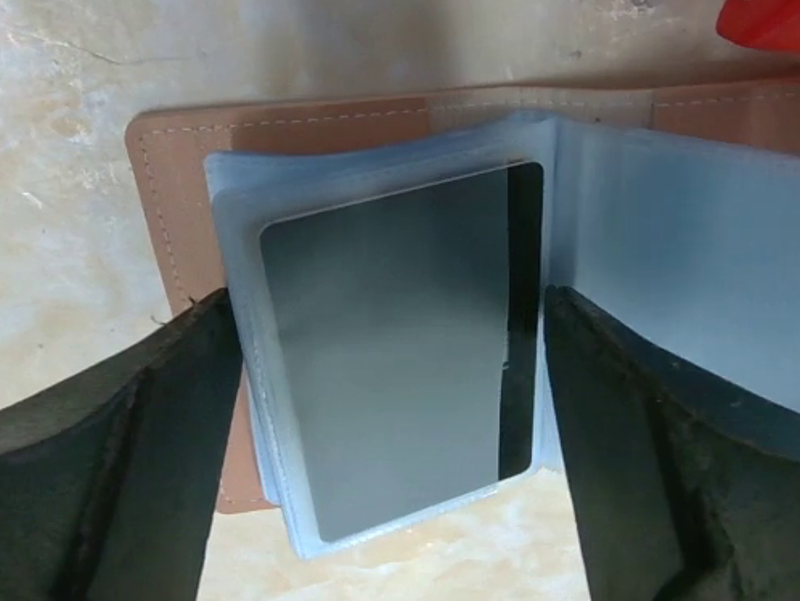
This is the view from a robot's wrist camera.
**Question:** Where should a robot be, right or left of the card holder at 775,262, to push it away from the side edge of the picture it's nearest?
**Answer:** right

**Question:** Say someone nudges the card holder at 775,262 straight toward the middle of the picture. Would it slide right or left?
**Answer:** left

